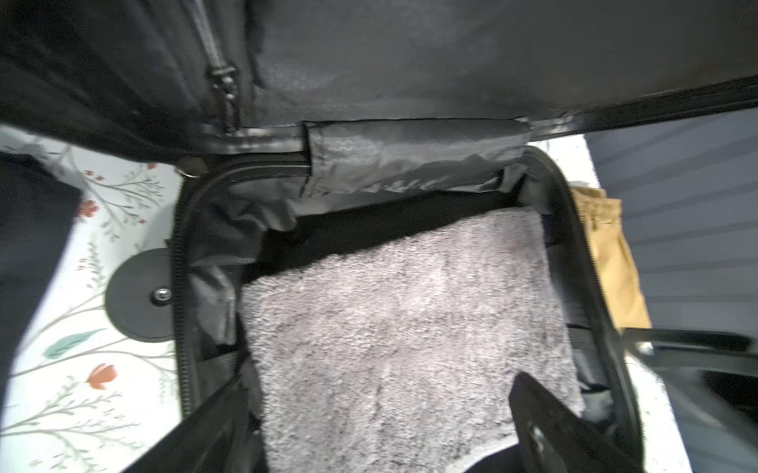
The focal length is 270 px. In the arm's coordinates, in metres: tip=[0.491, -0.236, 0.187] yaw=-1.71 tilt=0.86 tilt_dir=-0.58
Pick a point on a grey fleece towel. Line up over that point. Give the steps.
Grey fleece towel: at (393, 336)
Spot straight below the gripper: (310, 357)
Offset right in the picture ≈ 0.068 m
Offset up in the picture ≈ 0.012 m
Picture right, in the arm's axes = (cos(yaw), sin(yaw)) = (cos(-1.71), sin(-1.71)) = (-0.139, -0.990)
Picture up, in the arm's axes = (-sin(yaw), cos(yaw)) = (0.990, -0.139)
Move = offset right * picture right + offset up * picture up = 0.068 * (-0.139, -0.990) + 0.012 * (0.990, -0.139) = (0.002, -0.069) m
New position = tip + move = (0.491, -0.236) + (0.002, -0.069) = (0.493, -0.305) m
Length of the move = sqrt(0.002^2 + (-0.069)^2) = 0.069 m
Lined up already (within 0.02 m)? 0.069 >= 0.02, so no
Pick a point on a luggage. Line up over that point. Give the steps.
Luggage: at (317, 112)
Spot straight below the gripper: (310, 357)
Offset right in the picture ≈ -0.019 m (measured in the arm's xy plane; from this camera angle, the point appears right of the landing spot)
Offset up in the picture ≈ 0.131 m
Picture right, in the arm's axes = (cos(yaw), sin(yaw)) = (cos(-1.71), sin(-1.71)) = (-0.139, -0.990)
Picture up, in the arm's axes = (-sin(yaw), cos(yaw)) = (0.990, -0.139)
Move = offset right * picture right + offset up * picture up = -0.019 * (-0.139, -0.990) + 0.131 * (0.990, -0.139) = (0.132, 0.001) m
New position = tip + move = (0.491, -0.236) + (0.132, 0.001) = (0.623, -0.235) m
Length of the move = sqrt(0.132^2 + 0.001^2) = 0.132 m
Lined up already (within 0.02 m)? 0.132 >= 0.02, so no
